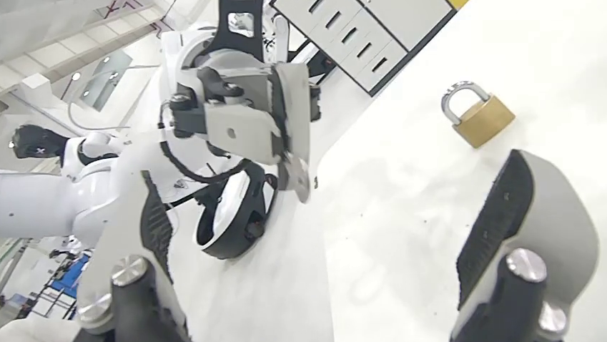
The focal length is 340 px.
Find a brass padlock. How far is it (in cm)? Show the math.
Location: (480, 120)
Edges: (454, 130), (491, 94)
Span in the image = √((491 - 454)² + (130 - 94)²) = 52 px
True span ≈ 4.3 cm
Depth = focal length · true span / span in the image = 340 · 4.3 / 52 = 28.1 cm
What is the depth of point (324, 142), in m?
2.63
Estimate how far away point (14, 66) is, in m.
4.46
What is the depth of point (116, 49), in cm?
567.5
